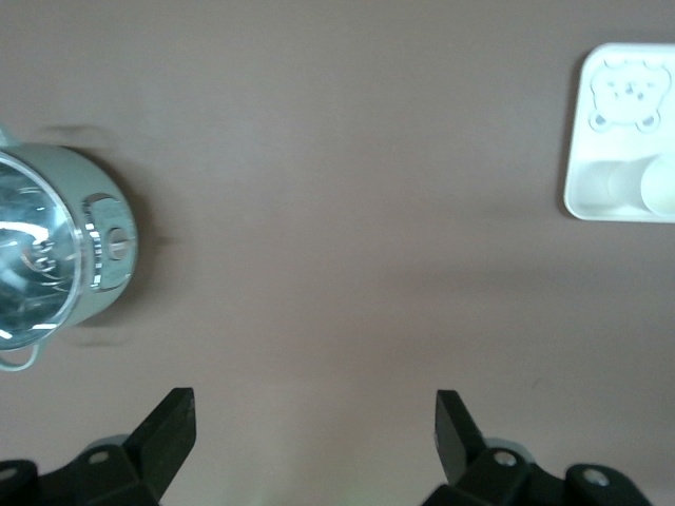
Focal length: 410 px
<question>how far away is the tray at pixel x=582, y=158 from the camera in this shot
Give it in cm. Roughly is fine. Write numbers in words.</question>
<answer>Fifty-five centimetres.</answer>
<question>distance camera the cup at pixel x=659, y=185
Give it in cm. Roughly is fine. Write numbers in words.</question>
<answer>Forty-nine centimetres.</answer>
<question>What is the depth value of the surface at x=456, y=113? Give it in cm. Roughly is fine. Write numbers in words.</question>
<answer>Fifty-four centimetres.</answer>
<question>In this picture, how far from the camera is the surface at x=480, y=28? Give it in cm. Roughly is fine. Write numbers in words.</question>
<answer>Fifty-two centimetres.</answer>
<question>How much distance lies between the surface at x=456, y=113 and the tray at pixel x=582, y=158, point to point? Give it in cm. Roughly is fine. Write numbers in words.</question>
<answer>Eighteen centimetres.</answer>
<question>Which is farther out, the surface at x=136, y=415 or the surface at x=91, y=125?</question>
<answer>The surface at x=136, y=415.</answer>
